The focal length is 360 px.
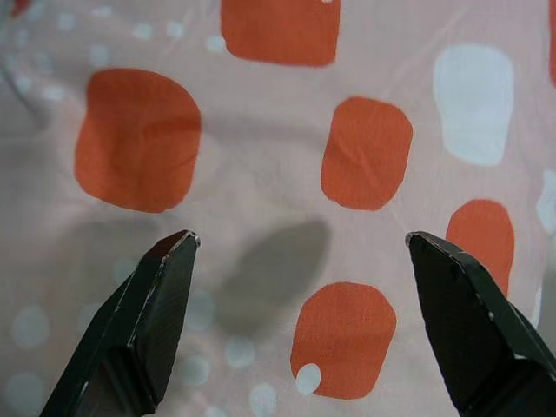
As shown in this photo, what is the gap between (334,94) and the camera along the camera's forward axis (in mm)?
153

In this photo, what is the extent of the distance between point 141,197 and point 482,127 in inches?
6.08

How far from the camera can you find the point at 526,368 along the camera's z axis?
2.54 inches

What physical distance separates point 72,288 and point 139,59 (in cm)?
9.2

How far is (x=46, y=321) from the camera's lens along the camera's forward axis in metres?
0.12

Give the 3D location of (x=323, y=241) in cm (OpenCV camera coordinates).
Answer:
(1.9, 1.4, 14.7)

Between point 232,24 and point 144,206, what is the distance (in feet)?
0.28

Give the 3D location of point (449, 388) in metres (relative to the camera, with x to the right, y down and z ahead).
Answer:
(0.041, 0.043, 0.082)

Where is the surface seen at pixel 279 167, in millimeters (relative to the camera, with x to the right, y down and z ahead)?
(0, -16, 145)

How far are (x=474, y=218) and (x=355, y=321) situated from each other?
0.07m

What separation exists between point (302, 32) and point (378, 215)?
8.5cm

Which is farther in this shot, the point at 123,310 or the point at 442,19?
the point at 442,19

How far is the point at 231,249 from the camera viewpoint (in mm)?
140

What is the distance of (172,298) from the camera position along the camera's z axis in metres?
0.09

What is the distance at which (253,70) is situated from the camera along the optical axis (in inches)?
5.89

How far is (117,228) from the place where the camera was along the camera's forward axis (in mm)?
136

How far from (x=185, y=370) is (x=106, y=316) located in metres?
0.07

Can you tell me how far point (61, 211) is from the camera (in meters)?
0.13

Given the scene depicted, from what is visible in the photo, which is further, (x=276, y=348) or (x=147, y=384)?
(x=276, y=348)

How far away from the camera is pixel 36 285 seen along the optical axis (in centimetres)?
12.3

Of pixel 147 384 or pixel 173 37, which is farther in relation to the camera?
pixel 173 37
